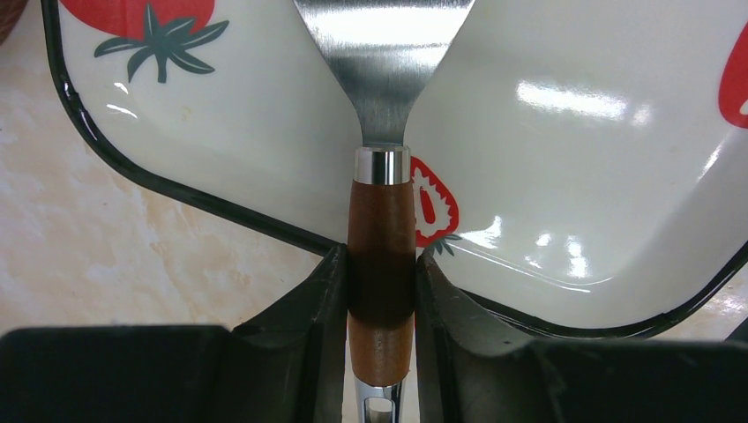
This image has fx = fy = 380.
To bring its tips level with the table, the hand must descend 24 mm.
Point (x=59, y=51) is 17 mm above the table.
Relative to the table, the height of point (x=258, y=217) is 16 mm.
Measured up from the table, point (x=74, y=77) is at 15 mm.
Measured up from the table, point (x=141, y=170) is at 15 mm.
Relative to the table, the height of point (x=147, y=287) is 0 mm.
